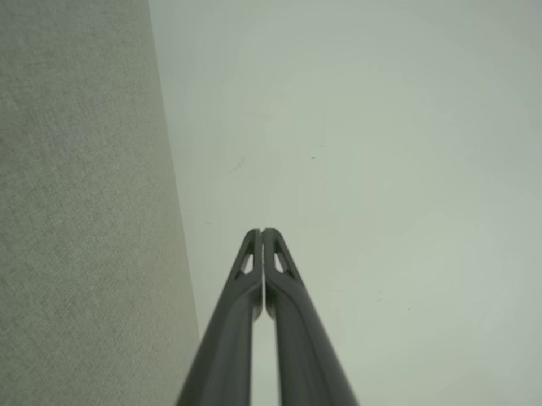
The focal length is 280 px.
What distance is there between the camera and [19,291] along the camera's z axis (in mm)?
108

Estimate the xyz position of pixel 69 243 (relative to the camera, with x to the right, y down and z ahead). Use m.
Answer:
(-0.107, 0.022, 0.140)

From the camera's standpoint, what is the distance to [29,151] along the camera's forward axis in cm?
11.3

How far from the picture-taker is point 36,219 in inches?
4.61

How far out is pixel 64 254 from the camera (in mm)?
136

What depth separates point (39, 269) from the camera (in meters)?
0.118

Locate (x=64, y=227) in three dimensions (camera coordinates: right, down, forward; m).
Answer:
(-0.106, 0.013, 0.136)

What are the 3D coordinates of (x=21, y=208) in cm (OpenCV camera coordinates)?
(-10.5, 0.2, 10.8)

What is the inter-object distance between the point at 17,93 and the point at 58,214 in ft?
0.190

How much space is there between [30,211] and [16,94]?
52 mm

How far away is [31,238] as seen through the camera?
0.114m

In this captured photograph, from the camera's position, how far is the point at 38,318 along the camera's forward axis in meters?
0.121

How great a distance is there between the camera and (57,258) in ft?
0.431

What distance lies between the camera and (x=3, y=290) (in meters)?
0.102
